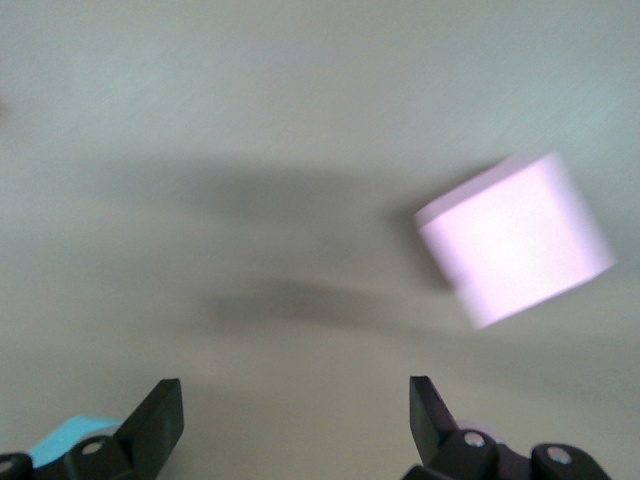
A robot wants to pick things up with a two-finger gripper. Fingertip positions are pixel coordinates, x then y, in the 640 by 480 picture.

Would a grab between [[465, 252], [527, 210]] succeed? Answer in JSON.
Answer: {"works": false, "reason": "too_narrow"}

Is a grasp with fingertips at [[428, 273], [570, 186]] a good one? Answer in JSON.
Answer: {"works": true}

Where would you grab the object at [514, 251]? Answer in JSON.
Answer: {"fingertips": [[428, 268], [571, 194]]}

